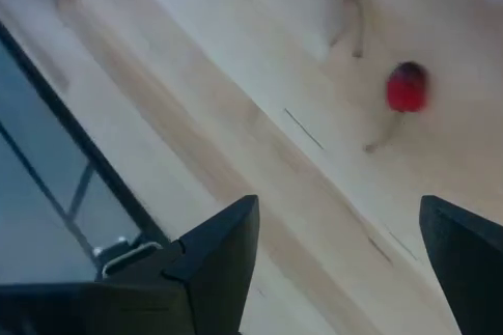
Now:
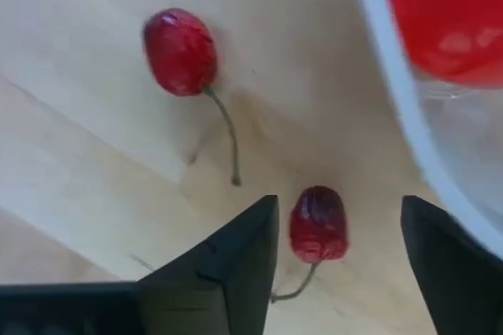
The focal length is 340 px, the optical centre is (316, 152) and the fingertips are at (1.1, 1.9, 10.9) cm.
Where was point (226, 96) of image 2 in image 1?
out of view
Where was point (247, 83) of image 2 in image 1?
out of view
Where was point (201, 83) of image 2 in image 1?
out of view
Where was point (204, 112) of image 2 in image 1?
[346, 12]
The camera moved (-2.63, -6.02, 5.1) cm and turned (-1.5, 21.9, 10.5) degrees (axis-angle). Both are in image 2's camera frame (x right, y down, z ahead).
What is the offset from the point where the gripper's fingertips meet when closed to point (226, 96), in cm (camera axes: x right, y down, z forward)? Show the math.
In image 1: out of view, so can't triangulate
Depth ≈ 11.3 cm
Right of the camera = (x − centre x) × depth / focal length = (226 − 316) × 11.3 / 340 = -3.0 cm
Down from the camera = (y − centre y) × depth / focal length = (96 − 152) × 11.3 / 340 = -1.9 cm
Offset = (right, down, depth) − fingertips = (-3.0, -1.9, 11.3) − (1.1, 1.9, 10.9) = (-4.1, -3.8, 0.4) cm
Between the fingers? no
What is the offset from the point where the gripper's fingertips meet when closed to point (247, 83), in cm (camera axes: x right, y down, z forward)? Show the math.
In image 1: out of view, so can't triangulate
Depth ≈ 11.1 cm
Right of the camera = (x − centre x) × depth / focal length = (247 − 316) × 11.1 / 340 = -2.3 cm
Down from the camera = (y − centre y) × depth / focal length = (83 − 152) × 11.1 / 340 = -2.3 cm
Offset = (right, down, depth) − fingertips = (-2.3, -2.3, 11.1) − (1.1, 1.9, 10.9) = (-3.4, -4.2, 0.2) cm
Between the fingers? no
